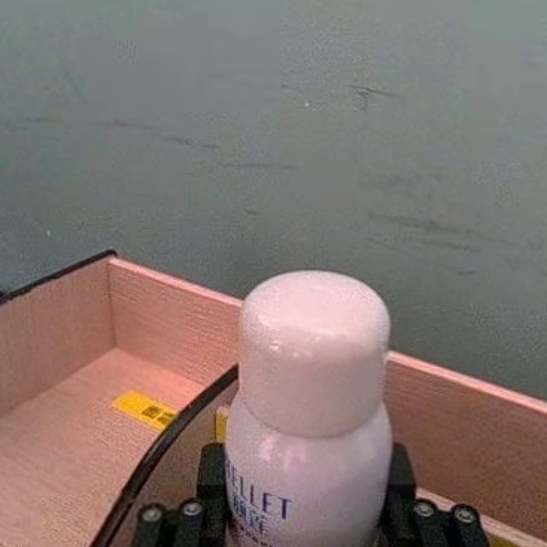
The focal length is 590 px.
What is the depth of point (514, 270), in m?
0.272
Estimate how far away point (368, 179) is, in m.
0.297
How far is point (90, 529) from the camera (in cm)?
21.6
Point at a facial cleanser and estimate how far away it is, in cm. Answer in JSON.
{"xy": [310, 413], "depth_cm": 12.3}
